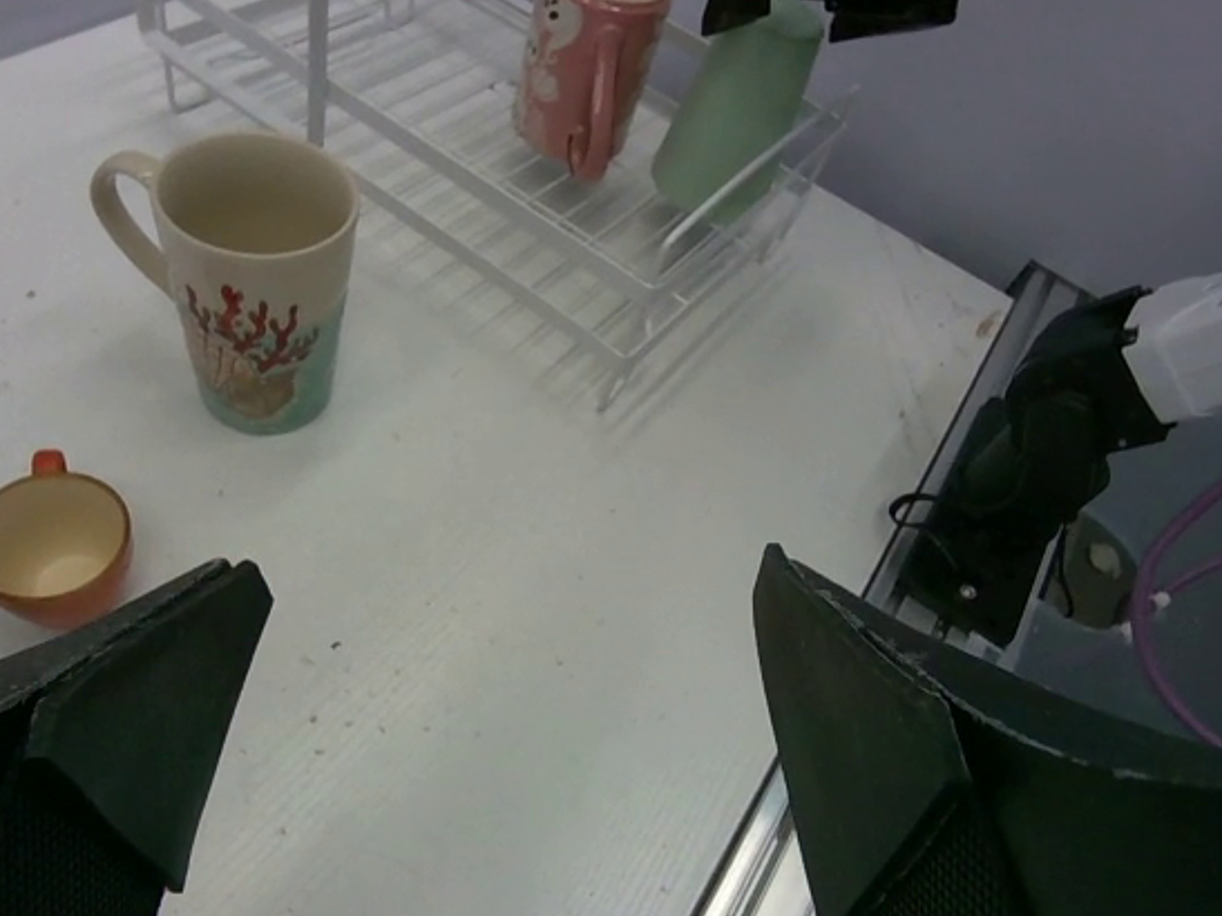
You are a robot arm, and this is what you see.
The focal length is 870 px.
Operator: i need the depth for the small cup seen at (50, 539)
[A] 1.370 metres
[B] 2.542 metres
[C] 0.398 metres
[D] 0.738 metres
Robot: C
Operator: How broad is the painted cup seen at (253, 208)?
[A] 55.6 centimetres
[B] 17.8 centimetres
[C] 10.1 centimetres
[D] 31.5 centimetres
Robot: C
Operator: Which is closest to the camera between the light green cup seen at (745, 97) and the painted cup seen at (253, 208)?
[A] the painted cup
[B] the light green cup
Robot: A
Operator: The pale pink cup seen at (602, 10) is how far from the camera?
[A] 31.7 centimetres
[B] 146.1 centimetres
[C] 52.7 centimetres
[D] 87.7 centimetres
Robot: C
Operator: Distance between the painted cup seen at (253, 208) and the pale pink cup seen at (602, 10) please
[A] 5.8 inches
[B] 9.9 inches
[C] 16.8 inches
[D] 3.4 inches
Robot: B
